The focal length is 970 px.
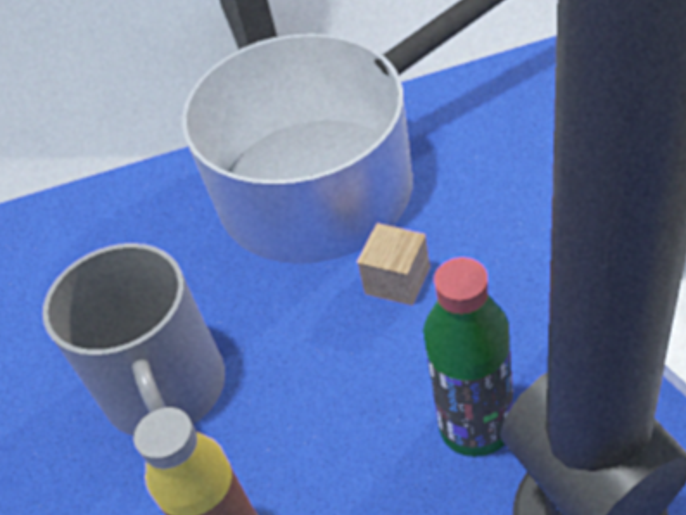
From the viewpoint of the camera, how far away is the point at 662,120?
0.982 feet

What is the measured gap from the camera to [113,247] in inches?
26.84

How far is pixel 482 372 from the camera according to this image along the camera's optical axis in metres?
0.574

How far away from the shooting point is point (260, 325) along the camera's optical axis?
2.475 feet

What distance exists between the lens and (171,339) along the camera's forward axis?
25.40 inches

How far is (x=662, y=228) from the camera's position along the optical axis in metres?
0.341

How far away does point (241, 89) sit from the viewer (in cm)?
83.7

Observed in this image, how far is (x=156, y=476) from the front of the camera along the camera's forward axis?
1.806 ft

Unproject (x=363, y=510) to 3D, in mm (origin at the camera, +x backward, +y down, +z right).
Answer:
(-643, 167, 14)

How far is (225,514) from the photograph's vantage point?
0.583m
